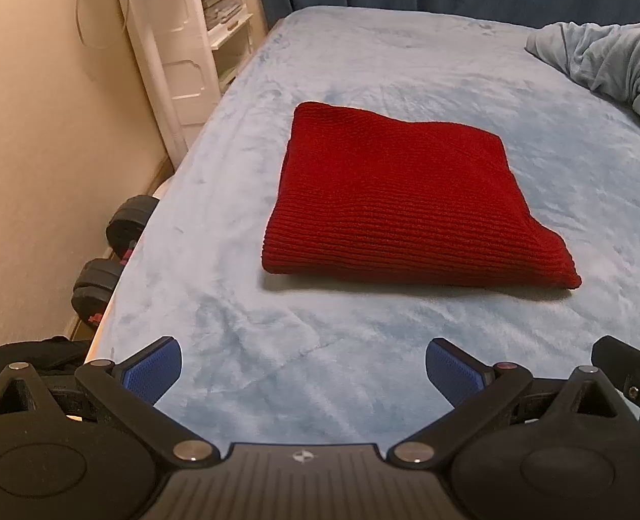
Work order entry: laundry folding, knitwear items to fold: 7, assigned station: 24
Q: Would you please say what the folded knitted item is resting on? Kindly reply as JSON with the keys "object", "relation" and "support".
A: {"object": "folded knitted item", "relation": "on", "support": "bed"}
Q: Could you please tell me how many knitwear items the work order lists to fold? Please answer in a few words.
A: 7 items
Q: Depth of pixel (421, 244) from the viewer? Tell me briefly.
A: In camera coordinates, pixel (421, 244) has a depth of 32.8 centimeters.
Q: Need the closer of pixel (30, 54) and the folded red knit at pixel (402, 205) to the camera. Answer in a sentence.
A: Of pixel (30, 54) and the folded red knit at pixel (402, 205), nearest the camera position is the folded red knit at pixel (402, 205).
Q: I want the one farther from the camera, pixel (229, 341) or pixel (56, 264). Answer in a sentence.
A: Comparing pixel (229, 341) with pixel (56, 264), the object at greater depth is pixel (56, 264).
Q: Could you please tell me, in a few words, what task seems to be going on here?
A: Folding or handling a knitted garment
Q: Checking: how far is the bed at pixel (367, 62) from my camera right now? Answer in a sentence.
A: From where the picture was taken, the bed at pixel (367, 62) is about 80.2 centimeters away.
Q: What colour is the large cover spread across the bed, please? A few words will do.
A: Light blue
